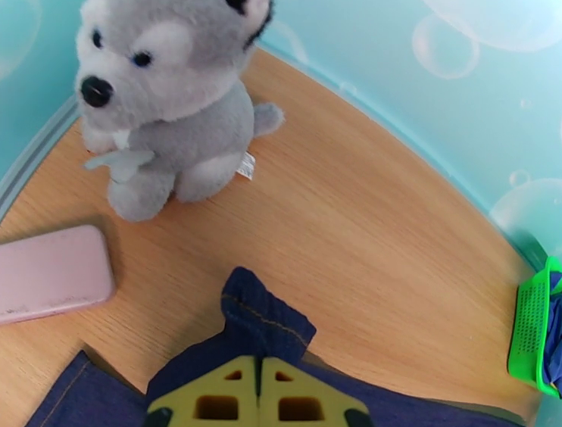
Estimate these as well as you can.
Of the surface at [44, 43] and the surface at [95, 23], is the latter farther from the camera? Yes or no?

no

What is the depth value of the surface at [407, 63] in m? Leave out the unit.

0.391

Does the surface at [195, 335] appear closer to the camera than the surface at [79, 272] in this picture? Yes or no?

no

Tell me the distance between the camera and the surface at [461, 39]. Use m. Leave out the unit.

0.320

Checking: how far is the surface at [437, 323] from my camera right now in m? Leave out the unit.

0.374

